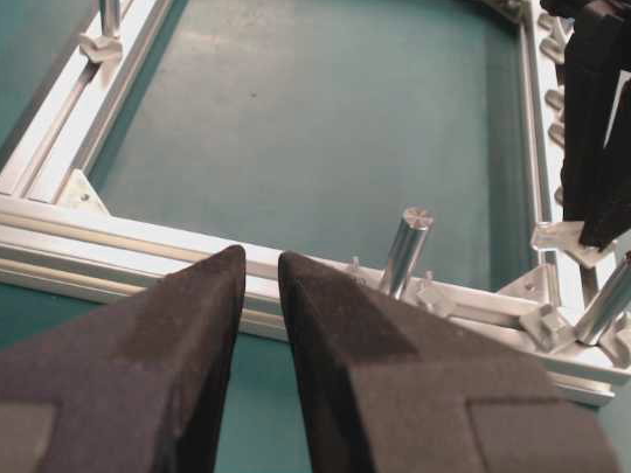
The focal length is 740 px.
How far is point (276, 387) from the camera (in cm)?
33.4
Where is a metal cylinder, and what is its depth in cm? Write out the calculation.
Position in the image: (416, 222)
Edge pixels: (392, 246), (419, 257)
Size in the image = √((419 − 392)² + (257 − 246)²) = 29 px
Real size ≈ 1.2 cm
Distance = focal length × real size ÷ size in the image = 740 × 1.2 ÷ 29 = 30.6 cm
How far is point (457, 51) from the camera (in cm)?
51.6
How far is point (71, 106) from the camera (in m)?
0.42
